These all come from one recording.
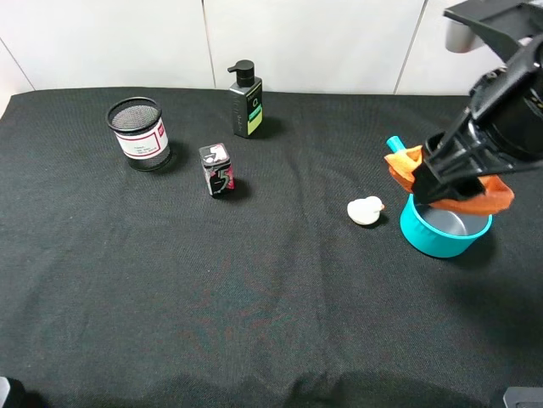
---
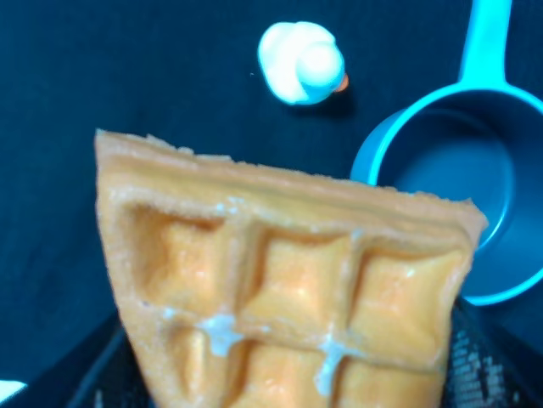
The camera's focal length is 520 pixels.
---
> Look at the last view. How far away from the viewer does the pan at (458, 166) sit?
12.7 inches
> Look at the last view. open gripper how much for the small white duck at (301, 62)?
1.7 inches
